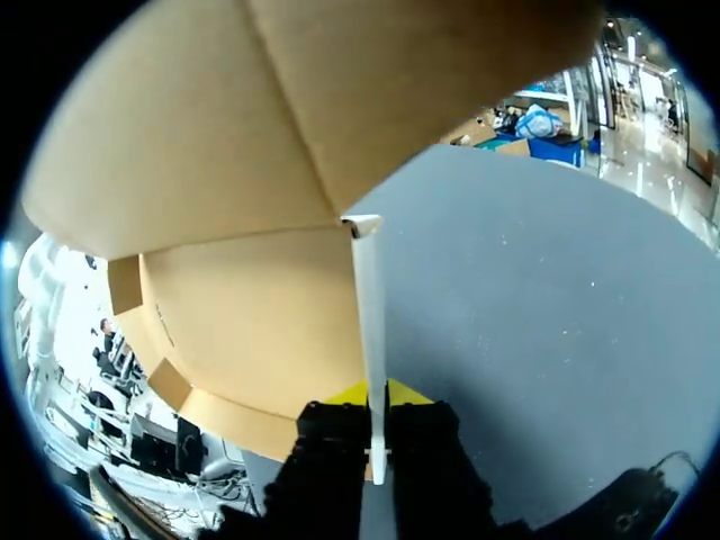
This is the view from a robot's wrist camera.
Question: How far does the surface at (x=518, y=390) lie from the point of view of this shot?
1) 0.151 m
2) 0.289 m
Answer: 1

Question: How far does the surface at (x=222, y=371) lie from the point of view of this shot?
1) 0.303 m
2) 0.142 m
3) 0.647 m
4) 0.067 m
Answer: 2

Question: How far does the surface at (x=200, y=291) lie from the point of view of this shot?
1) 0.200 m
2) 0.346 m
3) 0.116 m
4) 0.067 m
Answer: 3

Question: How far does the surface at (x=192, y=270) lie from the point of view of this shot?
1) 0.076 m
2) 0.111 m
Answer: 2

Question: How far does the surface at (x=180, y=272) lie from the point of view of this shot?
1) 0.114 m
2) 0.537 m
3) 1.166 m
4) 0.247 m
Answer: 1

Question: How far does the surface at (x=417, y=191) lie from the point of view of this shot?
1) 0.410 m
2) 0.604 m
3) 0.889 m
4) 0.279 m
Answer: 1

